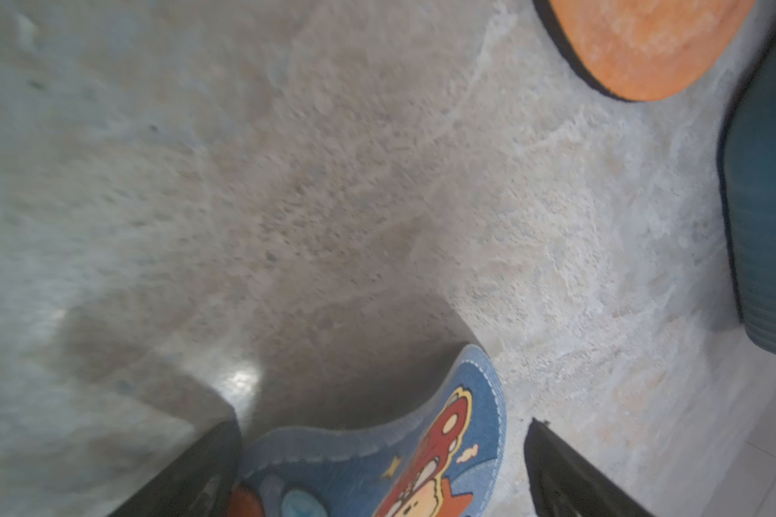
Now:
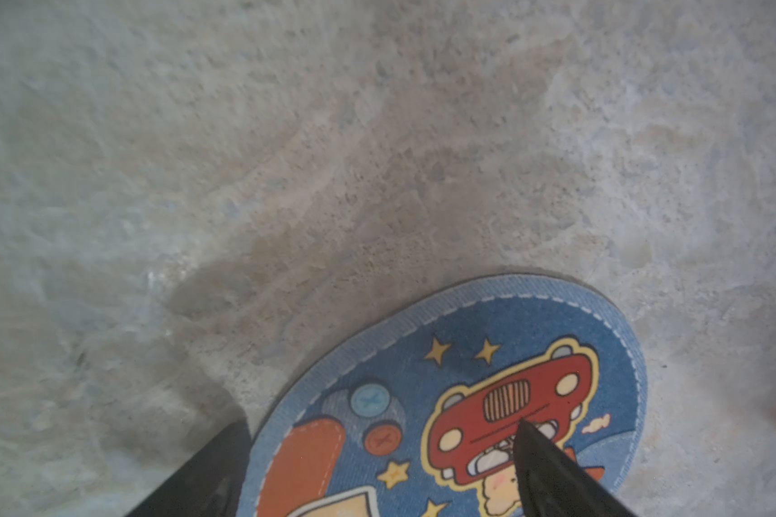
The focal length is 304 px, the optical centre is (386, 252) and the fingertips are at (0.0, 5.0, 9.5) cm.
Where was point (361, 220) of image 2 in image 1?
[259, 370]
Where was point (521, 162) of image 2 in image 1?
[396, 303]
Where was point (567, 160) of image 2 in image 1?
[432, 295]
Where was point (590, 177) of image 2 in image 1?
[450, 303]
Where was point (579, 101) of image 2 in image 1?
[436, 254]
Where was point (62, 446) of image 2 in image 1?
out of view
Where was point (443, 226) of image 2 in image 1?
[334, 360]
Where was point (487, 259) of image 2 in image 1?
[374, 377]
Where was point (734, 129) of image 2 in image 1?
[547, 256]
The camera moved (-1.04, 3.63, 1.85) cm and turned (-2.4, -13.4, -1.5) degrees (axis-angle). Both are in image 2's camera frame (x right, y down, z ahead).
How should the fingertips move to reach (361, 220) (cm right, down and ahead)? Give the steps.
Match in image 1: (259, 370)
Lens distortion: small, but non-square pixels can throw off triangulation
Estimated depth ≈ 8.0 cm
Right of the camera = (x − centre x) × depth / focal length = (361 − 386) × 8.0 / 304 = -0.7 cm
Down from the camera = (y − centre y) × depth / focal length = (220 − 252) × 8.0 / 304 = -0.8 cm
Offset = (right, down, depth) − fingertips = (-0.7, -0.8, 8.0) − (0.0, 5.0, 9.5) = (-0.7, -5.8, -1.5) cm
Between the fingers? no
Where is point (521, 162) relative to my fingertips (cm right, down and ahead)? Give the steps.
Match in image 1: (396, 303)
Lens distortion: small
With the camera's turn undone = (396, 303) rotated by (2.4, 13.4, 1.5) degrees = (468, 293)
Disparity in y = 293 − 162 = 131 px
Pixels from centre = 293 − 252 = 41 px
Depth = (focal length × move down − pixels from centre × move ahead) / disparity = (304 × 3.63 − 41 × 1.85) / 131 = (1103.52 − 75.85) / 131 = 1027.67 / 131 = 7.8 cm
Right of the camera = (x − centre x) × depth / focal length = (521 − 386) × 7.8 / 304 = 3.5 cm
Down from the camera = (y − centre y) × depth / focal length = (162 − 252) × 7.8 / 304 = -2.3 cm
Offset = (right, down, depth) − fingertips = (3.5, -2.3, 7.8) − (0.0, 5.0, 9.5) = (3.5, -7.3, -1.7) cm
Between the fingers? no
